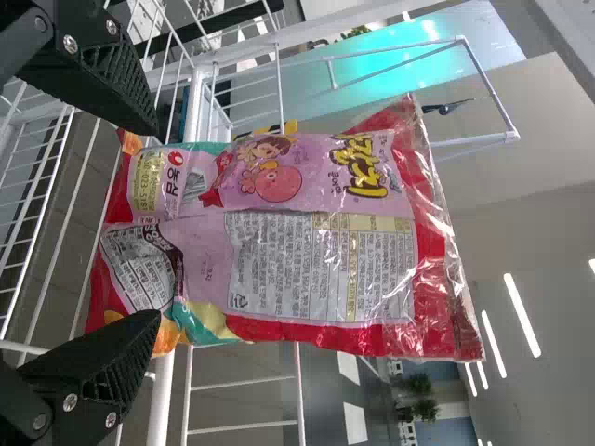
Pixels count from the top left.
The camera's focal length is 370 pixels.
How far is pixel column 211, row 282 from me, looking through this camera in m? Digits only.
0.196
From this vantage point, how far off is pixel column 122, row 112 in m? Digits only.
0.143
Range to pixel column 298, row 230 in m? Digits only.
0.188
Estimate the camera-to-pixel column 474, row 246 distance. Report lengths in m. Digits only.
1.575
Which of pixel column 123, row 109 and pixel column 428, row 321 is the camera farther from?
pixel column 428, row 321
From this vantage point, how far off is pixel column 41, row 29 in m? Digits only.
0.094
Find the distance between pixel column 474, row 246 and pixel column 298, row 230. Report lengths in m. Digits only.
1.579
